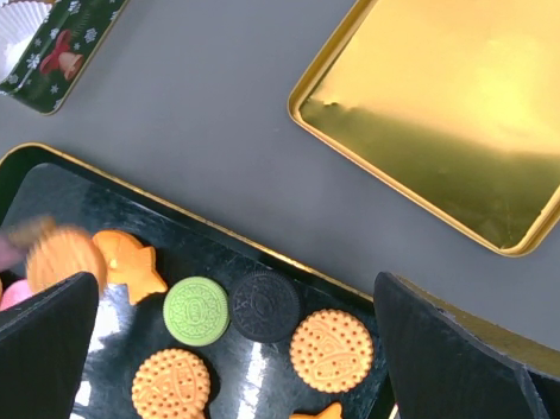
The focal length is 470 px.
* **the black disc at column 265, row 308 width (millimeters):** 44
* **the green disc at column 196, row 302 width (real) (millimeters):** 42
* **the square green tin at column 88, row 1 observed depth (millimeters):** 329
* **3D dist the square green tin at column 88, row 1 to the green disc at column 196, row 302 (millimeters):** 225
